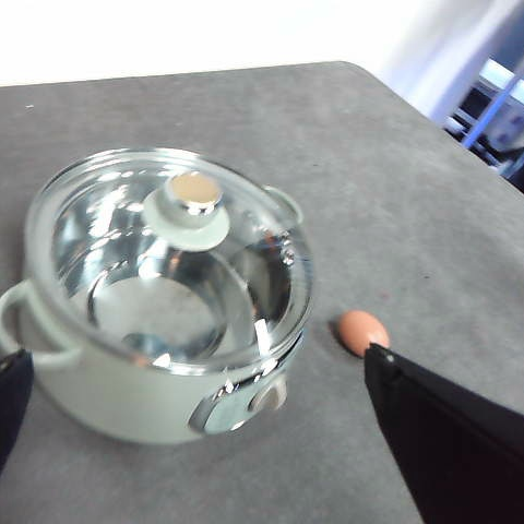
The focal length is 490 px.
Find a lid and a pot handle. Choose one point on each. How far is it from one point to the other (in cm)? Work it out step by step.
Lid: pixel (151, 289), depth ≈ 51.1 cm
Pot handle: pixel (14, 295), depth ≈ 35.6 cm
Gap in the image plane ≈ 8.3 cm
Depth gap = 51.1 - 35.6 = 15.5 cm
Straight-line distance = sqrt(gap in the image plane^2 + depth gap^2) = sqrt(8.3^2 + 15.5^2) = 17.6 cm
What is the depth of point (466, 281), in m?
0.68
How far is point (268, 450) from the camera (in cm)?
45.2
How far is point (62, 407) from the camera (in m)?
0.40
